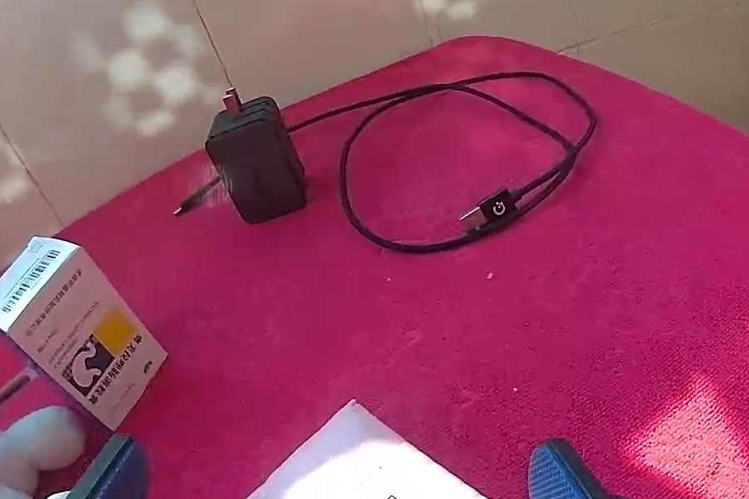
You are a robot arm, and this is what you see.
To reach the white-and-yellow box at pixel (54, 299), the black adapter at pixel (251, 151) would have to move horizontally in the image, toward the left.
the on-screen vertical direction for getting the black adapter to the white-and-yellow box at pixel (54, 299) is down
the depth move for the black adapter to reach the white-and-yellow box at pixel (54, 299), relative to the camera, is closer
